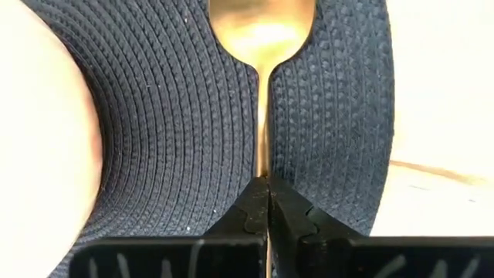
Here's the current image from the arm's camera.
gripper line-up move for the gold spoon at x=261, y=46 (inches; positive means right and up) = -0.2, 2.2
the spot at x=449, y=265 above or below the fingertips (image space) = below
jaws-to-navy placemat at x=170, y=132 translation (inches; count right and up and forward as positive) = -1.9, 0.6, 0.9
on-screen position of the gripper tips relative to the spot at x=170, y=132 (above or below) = below
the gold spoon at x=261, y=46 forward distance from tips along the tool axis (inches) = 0.5
